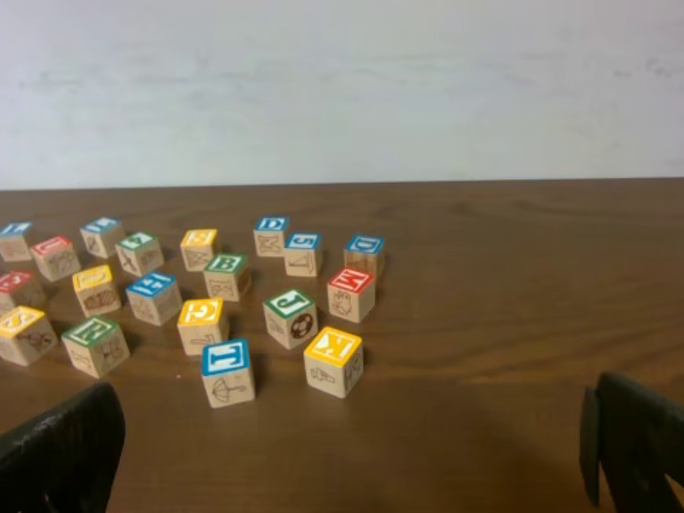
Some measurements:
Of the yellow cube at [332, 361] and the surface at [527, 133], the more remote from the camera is the surface at [527, 133].
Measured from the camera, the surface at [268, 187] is 621 millimeters away.
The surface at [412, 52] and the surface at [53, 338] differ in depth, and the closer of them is the surface at [53, 338].
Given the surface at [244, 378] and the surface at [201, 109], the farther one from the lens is the surface at [201, 109].
